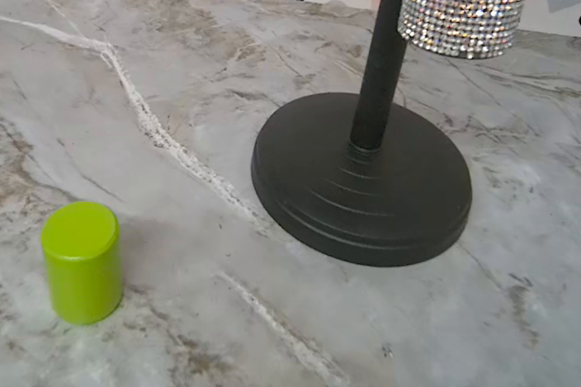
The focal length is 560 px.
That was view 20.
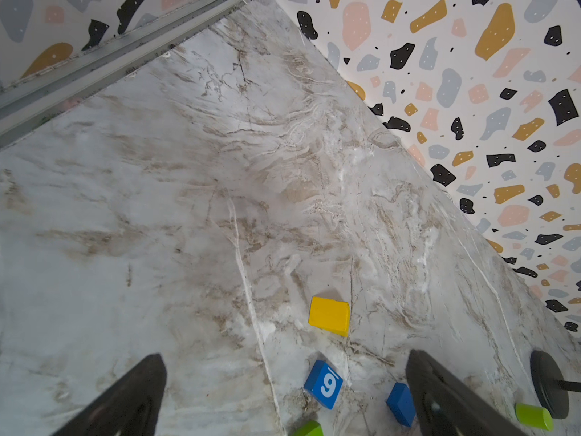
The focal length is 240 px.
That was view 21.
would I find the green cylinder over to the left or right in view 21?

right

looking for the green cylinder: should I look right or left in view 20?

left

